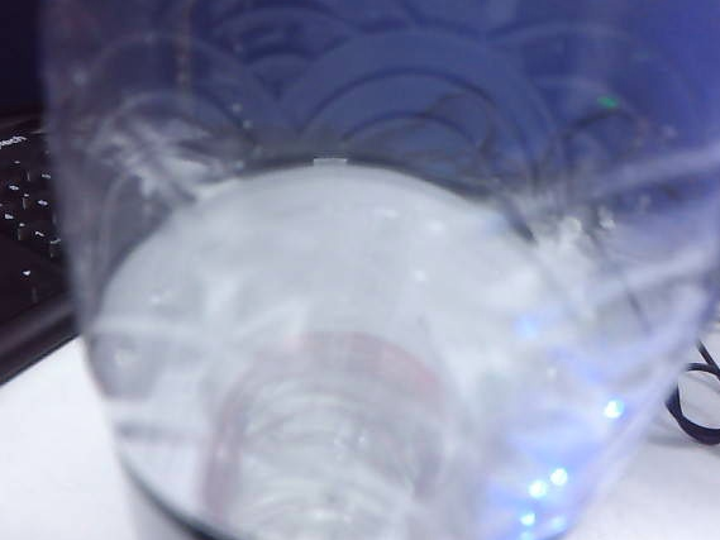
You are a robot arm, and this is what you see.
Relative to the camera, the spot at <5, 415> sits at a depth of 7.6 in.
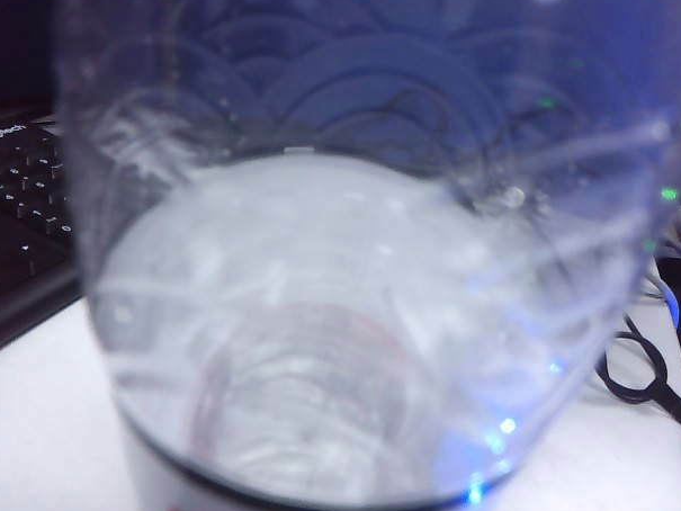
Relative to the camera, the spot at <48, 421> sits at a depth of 7.0 in.
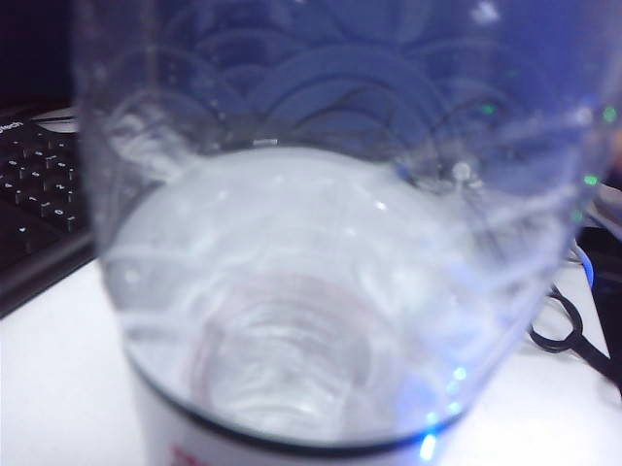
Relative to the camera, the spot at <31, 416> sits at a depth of 6.4 in.
